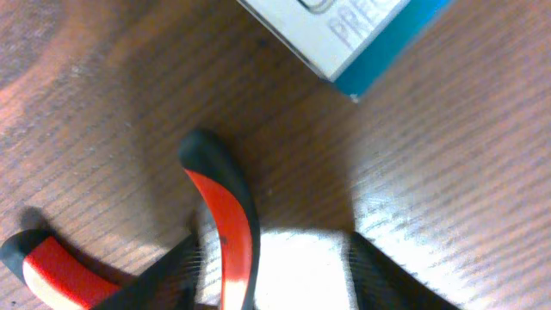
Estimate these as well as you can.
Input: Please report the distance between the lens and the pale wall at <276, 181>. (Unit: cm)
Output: not in view
Input: Where in the image can you see the pliers?
Output: <225, 214>
Input: Give me the depth of pixel <335, 221>. (Unit: cm)
Output: 9.2cm
Input: How far is pixel <206, 67> located from pixel <113, 212>? (Unit: cm)
Output: 5.8cm
